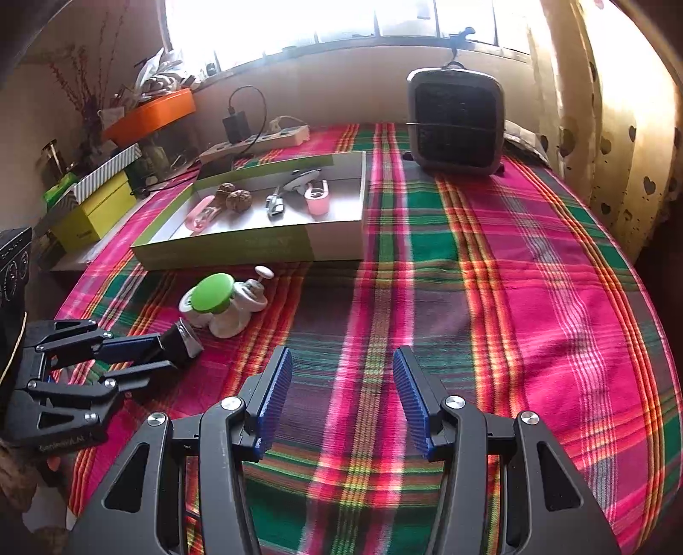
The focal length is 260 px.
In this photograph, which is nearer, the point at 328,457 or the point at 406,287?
the point at 328,457

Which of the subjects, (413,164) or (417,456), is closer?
(417,456)

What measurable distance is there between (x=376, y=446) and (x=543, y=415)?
91 mm

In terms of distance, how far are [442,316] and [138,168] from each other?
76.4 centimetres

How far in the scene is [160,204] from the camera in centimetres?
38.3

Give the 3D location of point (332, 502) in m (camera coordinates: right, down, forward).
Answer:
(-0.003, 0.096, 0.087)

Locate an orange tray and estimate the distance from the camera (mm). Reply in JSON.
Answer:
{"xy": [150, 113], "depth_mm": 386}

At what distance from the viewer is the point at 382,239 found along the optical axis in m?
0.21

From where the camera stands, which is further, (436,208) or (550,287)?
(436,208)

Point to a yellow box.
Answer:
[96,209]

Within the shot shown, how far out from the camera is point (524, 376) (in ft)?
0.37

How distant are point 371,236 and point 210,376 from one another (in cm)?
16.2

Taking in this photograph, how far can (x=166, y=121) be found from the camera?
1.430 feet

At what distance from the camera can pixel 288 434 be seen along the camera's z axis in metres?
0.12

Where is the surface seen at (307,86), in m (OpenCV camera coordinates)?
(-0.076, -0.472, 0.483)

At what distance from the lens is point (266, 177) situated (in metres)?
0.30

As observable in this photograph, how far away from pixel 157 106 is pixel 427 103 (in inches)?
23.13

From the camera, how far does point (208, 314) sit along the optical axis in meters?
0.16

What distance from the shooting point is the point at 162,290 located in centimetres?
21.2
